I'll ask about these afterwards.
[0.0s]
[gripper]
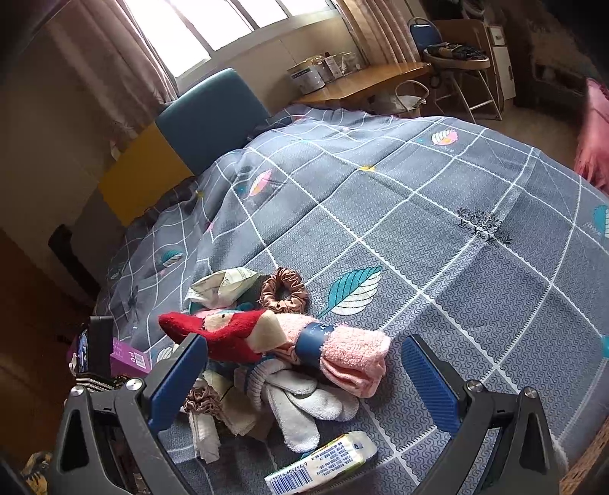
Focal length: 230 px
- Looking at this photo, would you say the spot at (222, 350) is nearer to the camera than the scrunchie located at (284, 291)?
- Yep.
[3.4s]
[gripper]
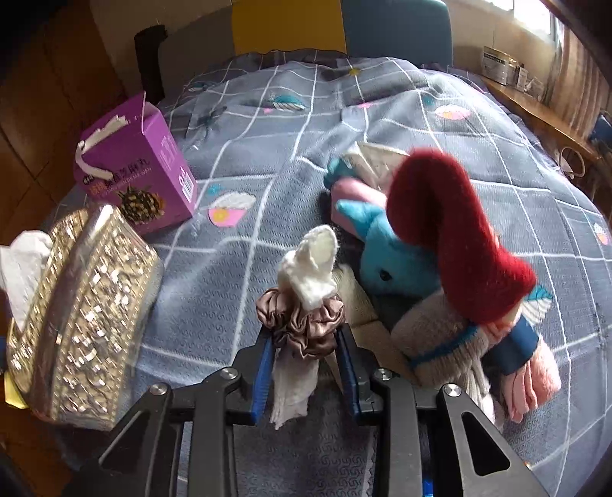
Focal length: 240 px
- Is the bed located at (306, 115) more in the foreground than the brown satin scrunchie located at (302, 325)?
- Nope.
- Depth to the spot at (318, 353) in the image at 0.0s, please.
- Around 181 millimeters.
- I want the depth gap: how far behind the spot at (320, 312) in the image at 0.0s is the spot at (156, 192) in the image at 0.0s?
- I'd say 516 millimeters.
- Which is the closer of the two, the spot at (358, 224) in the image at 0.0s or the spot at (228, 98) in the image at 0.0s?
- The spot at (358, 224) in the image at 0.0s, I think.
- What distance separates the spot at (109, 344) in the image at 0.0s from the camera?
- Roughly 156 millimeters.
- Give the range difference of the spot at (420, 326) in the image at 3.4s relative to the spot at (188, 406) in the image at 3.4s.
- My estimate is 60 millimeters.
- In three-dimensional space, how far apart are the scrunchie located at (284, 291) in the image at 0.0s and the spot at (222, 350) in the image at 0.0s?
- Around 124 millimeters, point to point.
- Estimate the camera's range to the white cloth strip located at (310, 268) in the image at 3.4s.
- It's roughly 106 millimeters from the lens.
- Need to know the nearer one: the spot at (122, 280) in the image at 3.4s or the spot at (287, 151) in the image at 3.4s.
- Going with the spot at (122, 280) in the image at 3.4s.
